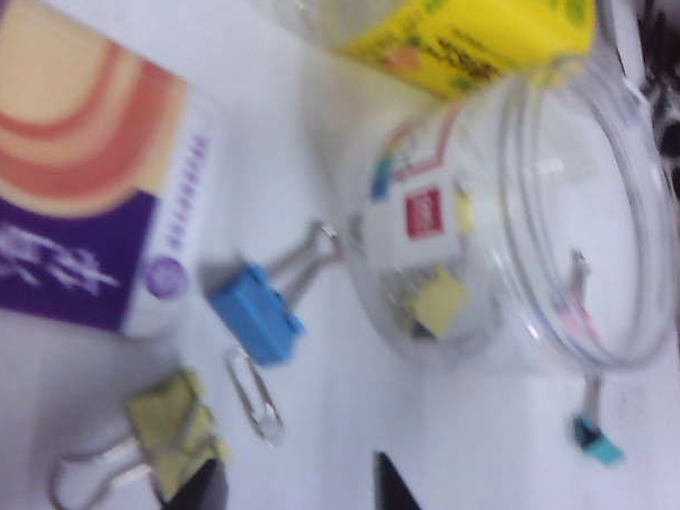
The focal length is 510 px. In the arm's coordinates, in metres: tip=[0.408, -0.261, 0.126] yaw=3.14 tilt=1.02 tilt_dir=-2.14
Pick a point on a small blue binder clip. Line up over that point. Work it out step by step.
Small blue binder clip: pixel (258, 314)
Where the gripper would land: (194, 456)
Error right in the image ~ 0.009 m
Error up in the image ~ 0.035 m
Image right, in the arm's axes = (cos(yaw), sin(yaw)) = (cos(3.14), sin(3.14)) = (-1.000, 0.002)
Image up, in the arm's axes = (-sin(yaw), cos(yaw)) = (-0.002, -1.000)
Move = error right * image right + error up * image up = 0.009 * (-1.000, 0.002) + 0.035 * (-0.002, -1.000) = (-0.009, -0.035) m
Target = tip + move = (0.408, -0.261) + (-0.009, -0.035) = (0.399, -0.296) m
Length of the move = sqrt((-0.009)**2 + (-0.035)**2) = 0.036 m
Lined up before moving (within 0.02 m)? 0.036 >= 0.02, so no
